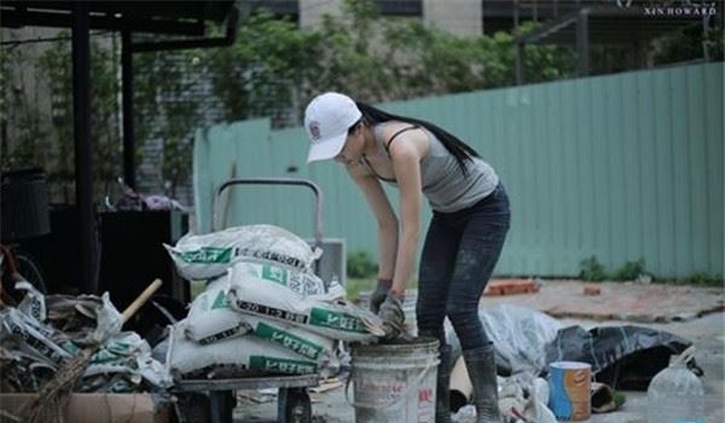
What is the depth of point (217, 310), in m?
4.664
